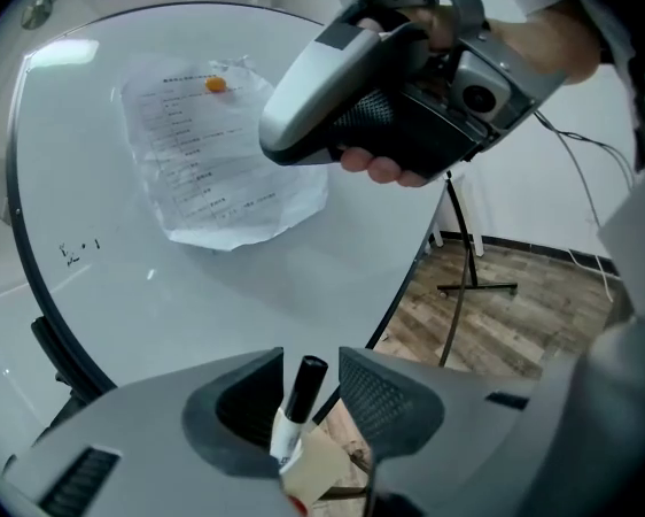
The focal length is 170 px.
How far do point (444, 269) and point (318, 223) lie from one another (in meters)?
1.711

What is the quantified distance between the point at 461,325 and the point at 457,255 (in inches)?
29.32

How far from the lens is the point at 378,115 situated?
0.075 meters

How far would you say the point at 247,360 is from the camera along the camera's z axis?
0.287ft

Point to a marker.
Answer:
[301,394]

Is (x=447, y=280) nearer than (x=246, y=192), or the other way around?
(x=246, y=192)

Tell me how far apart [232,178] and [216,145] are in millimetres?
47

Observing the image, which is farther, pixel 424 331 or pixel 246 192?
pixel 424 331

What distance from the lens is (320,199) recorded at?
21.0 cm

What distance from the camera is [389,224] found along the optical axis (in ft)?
1.086

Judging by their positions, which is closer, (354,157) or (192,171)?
(354,157)

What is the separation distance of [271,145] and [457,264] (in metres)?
1.880

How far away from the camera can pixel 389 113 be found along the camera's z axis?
0.241ft

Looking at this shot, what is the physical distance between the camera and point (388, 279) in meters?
0.310

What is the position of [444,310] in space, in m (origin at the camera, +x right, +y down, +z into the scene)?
(0.945, 0.396, 1.161)

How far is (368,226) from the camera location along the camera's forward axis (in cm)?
29.0

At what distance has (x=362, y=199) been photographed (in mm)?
287

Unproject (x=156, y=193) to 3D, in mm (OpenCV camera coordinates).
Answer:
(-155, -63, 118)
